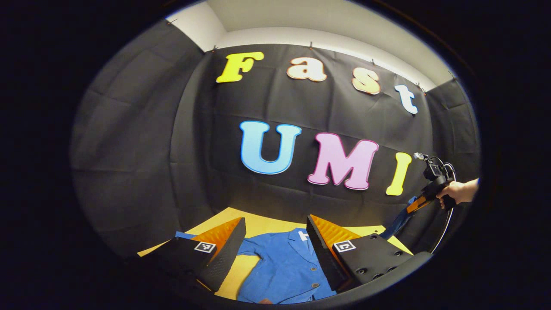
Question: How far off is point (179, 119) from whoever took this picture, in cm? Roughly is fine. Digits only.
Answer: 66

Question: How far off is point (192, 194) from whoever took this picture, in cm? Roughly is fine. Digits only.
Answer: 75

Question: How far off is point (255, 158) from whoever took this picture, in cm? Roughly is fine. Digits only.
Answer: 71

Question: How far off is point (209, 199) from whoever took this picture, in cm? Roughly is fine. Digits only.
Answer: 80

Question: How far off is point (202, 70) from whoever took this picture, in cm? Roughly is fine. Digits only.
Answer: 66

